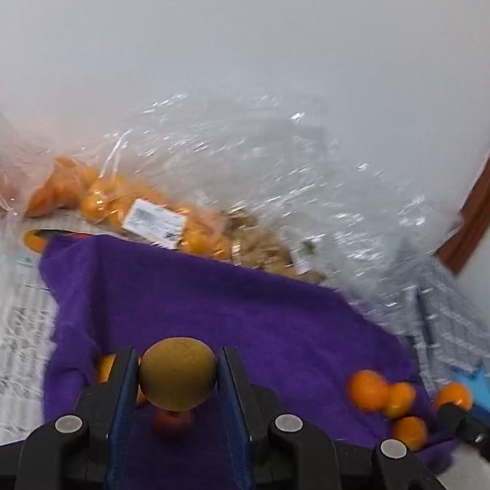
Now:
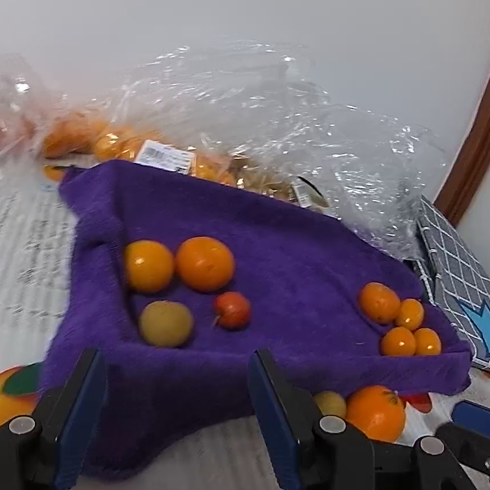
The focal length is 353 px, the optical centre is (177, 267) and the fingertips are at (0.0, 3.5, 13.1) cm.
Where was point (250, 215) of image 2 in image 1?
[241, 291]
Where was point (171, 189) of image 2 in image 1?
[157, 268]
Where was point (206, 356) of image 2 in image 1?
out of view
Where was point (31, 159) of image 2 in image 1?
[11, 223]
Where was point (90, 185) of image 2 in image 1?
[71, 269]
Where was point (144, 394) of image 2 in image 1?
out of view
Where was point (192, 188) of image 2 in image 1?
[180, 266]
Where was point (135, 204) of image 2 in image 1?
[119, 288]
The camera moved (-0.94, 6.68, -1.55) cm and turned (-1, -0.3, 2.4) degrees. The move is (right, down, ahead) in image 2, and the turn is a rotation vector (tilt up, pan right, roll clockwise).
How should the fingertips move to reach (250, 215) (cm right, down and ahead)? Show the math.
Match in image 1: (241, 291)
Lens distortion: small
With the camera's turn undone = (241, 291) rotated by (1, 0.3, -2.4) degrees = (244, 282)
Disparity in y = 282 - 215 = 67 px
Pixels from centre = 282 - 267 = 15 px
Depth = (focal length * move down - pixels from centre * move ahead) / disparity = (353 * 6.68 - 15 * (-1.55)) / 67 = (2358.04 - (-23.25)) / 67 = 2381.29 / 67 = 35.5 cm
Right of the camera ~ 7.5 cm
Down from the camera ~ -5.4 cm
Offset = (right, down, depth) - fingertips = (7.5, -5.4, 35.5) - (0.0, 3.5, 13.1) = (7.5, -8.9, 22.4) cm
Between the fingers? no
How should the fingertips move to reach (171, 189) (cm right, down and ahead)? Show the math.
Match in image 1: (157, 268)
Lens distortion: small
With the camera's turn undone = (157, 268) rotated by (1, 0.3, -2.4) degrees = (159, 263)
Disparity in y = 263 - 189 = 74 px
Pixels from centre = 263 - 267 = -4 px
Depth = (focal length * move down - pixels from centre * move ahead) / disparity = (353 * 6.68 - (-4) * (-1.55)) / 74 = (2358.04 - 6.2) / 74 = 2351.84 / 74 = 31.8 cm
Right of the camera ~ -0.6 cm
Down from the camera ~ -7.2 cm
Offset = (right, down, depth) - fingertips = (-0.6, -7.2, 31.8) - (0.0, 3.5, 13.1) = (-0.6, -10.7, 18.7) cm
Between the fingers? no
